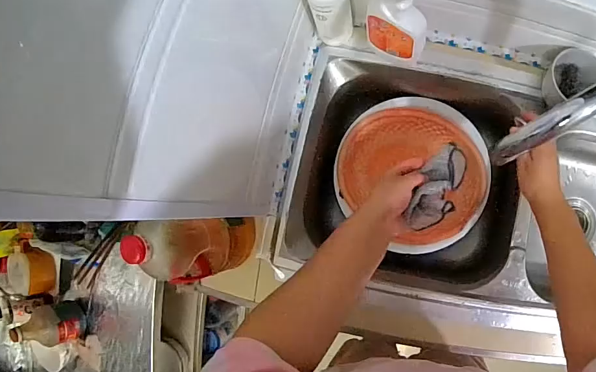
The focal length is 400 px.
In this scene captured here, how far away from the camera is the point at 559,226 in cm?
41.7

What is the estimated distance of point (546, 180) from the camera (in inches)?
17.69

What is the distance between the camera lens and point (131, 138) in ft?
1.034

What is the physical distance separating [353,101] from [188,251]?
0.412 m

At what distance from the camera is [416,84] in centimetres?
70.4

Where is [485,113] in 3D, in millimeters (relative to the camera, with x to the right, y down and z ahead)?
(355, -142, 693)

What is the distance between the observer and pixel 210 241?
1.821 ft

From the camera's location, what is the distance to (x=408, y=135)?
2.404ft

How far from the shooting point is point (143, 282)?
77.0cm

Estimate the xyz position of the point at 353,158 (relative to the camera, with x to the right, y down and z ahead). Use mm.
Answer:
(108, -53, 764)

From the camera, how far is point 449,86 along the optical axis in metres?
0.695

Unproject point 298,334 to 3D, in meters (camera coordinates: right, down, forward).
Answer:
(-0.008, 0.171, 0.443)

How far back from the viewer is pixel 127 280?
78.6 centimetres
